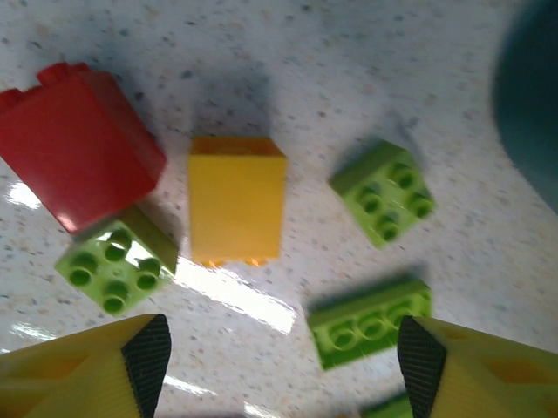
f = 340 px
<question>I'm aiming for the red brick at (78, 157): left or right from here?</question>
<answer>left</answer>
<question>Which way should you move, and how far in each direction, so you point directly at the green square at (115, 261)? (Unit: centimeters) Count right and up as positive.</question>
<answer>(-6.0, +0.1)</answer>
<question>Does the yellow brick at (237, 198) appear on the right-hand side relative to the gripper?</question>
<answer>no</answer>
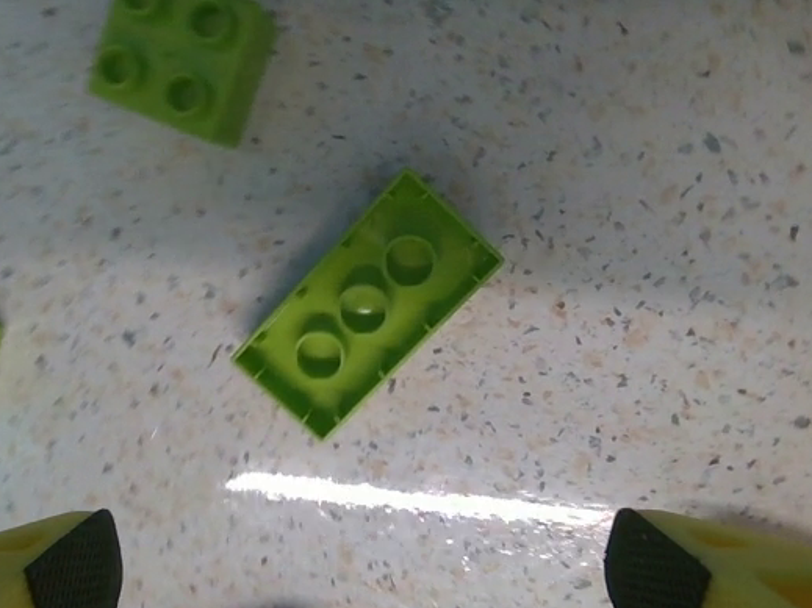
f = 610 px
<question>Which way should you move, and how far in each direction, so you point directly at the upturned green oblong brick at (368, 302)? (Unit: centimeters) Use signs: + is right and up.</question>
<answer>(+0.2, +0.9)</answer>
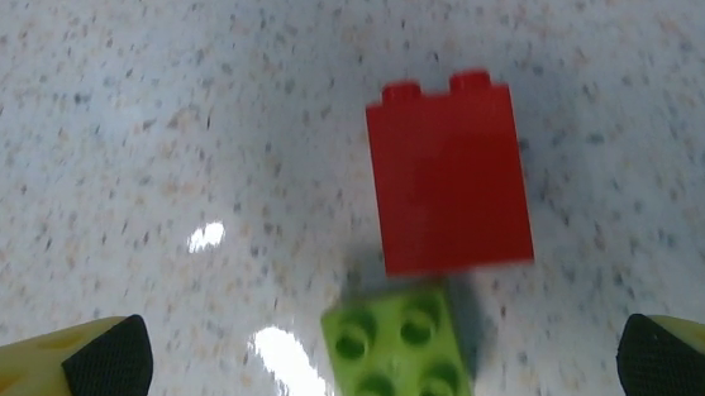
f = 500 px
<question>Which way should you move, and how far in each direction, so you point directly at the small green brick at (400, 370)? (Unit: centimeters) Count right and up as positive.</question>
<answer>(+0.4, -2.5)</answer>
